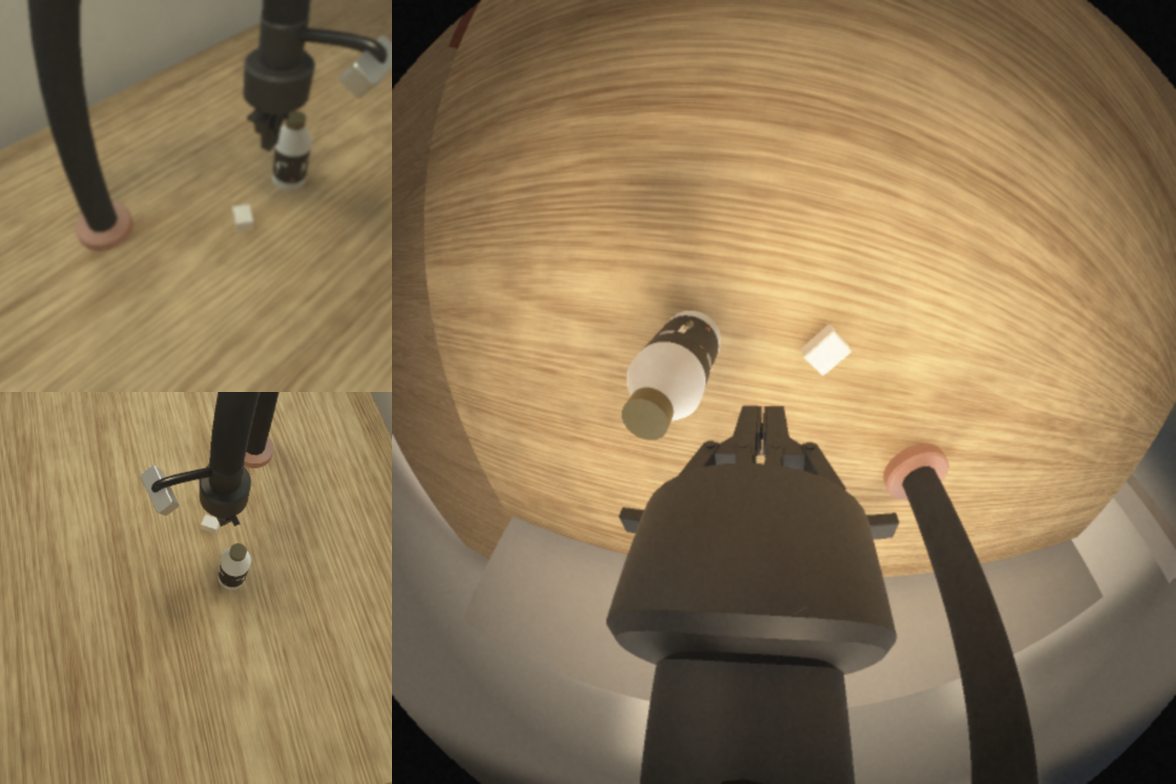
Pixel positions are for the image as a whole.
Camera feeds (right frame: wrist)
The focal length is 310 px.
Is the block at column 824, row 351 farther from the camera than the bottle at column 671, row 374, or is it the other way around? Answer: The more distant is the block.
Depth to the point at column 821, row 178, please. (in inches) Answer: It's about 8.2 in away.
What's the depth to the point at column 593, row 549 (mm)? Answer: I'd estimate 498 mm.
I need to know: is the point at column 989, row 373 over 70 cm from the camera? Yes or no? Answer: no
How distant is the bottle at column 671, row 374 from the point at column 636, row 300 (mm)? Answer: Looks like 123 mm.
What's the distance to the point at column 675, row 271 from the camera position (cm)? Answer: Depth: 24.4 cm.
